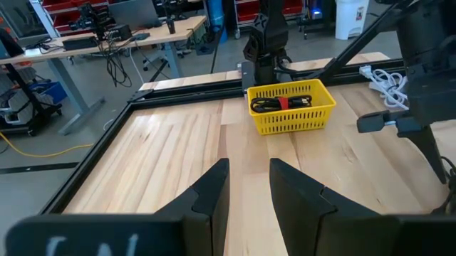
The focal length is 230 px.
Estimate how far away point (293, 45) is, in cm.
345.1
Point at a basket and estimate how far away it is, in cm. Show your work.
Pixel: (306, 118)
Edge pixels: (249, 112), (335, 101)
Apparent span = sqrt((335 - 249)**2 + (112 - 101)**2) = 87 px
Physical span ~ 15.1 cm
Depth = focal length * physical span / apparent span = 230 * 15.1 / 87 = 39.9 cm
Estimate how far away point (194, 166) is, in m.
0.413
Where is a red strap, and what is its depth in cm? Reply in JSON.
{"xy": [282, 99], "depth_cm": 43.5}
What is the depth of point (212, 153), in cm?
43.3
